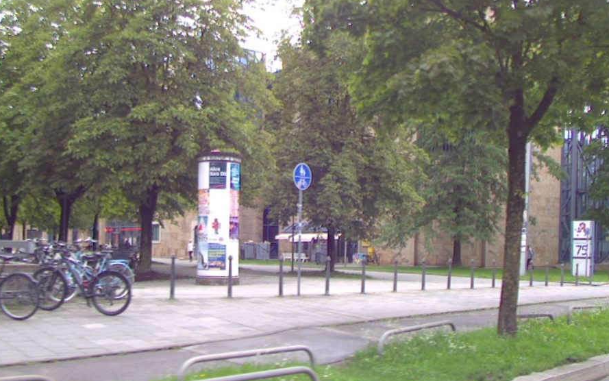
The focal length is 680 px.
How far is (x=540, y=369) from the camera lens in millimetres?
8255

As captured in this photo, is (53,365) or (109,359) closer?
(53,365)

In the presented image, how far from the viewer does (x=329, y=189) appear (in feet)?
94.4

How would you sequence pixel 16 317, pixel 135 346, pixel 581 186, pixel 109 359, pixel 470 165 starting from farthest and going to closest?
pixel 581 186, pixel 470 165, pixel 16 317, pixel 135 346, pixel 109 359

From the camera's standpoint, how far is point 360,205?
31945 mm

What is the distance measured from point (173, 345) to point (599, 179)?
129 ft

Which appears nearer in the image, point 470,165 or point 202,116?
point 202,116

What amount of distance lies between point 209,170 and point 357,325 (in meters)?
11.4

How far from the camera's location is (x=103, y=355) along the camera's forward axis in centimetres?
791

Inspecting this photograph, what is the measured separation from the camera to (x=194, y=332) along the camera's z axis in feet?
32.6

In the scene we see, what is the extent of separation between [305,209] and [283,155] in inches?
210

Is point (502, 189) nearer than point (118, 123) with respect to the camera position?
No

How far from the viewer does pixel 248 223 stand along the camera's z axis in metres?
62.1

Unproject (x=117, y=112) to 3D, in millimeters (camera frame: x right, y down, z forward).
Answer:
(-6371, -2553, 22987)

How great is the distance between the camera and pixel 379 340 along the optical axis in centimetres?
880

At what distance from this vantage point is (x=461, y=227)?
39.9 meters

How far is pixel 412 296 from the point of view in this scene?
16933 mm

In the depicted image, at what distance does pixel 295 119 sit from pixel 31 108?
12.5 metres

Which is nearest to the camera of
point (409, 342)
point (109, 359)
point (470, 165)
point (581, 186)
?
point (109, 359)

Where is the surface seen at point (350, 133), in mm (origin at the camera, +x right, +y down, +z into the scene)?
(1958, -2318, 30159)

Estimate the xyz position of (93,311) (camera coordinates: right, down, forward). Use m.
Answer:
(-3.65, 2.00, 11.37)

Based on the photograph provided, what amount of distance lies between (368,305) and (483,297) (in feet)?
15.7

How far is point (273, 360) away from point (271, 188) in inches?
876
